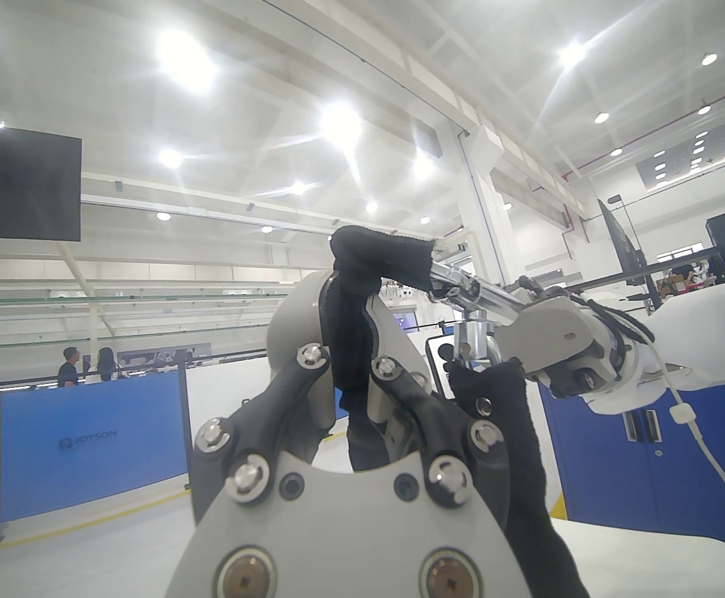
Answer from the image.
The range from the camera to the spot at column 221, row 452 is 2.6 in.
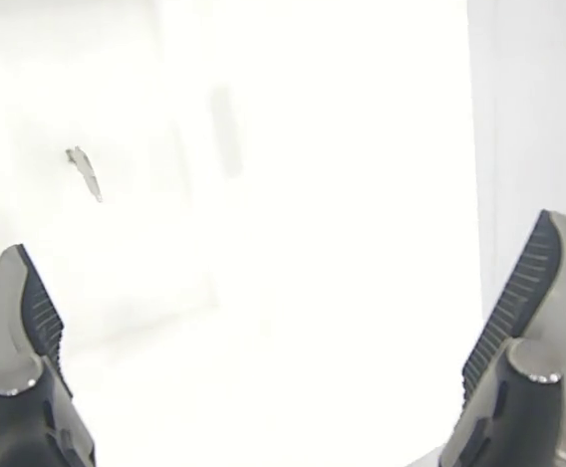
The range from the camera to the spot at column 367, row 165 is 15.0 in.
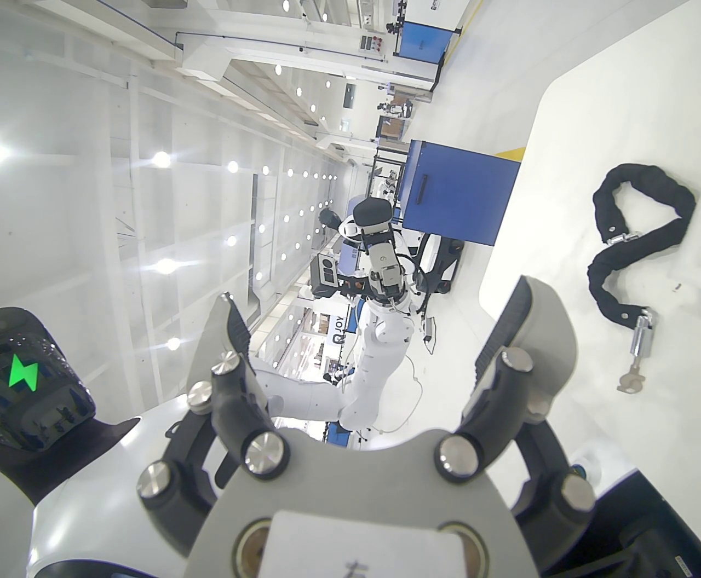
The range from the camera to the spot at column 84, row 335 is 105.0 in.
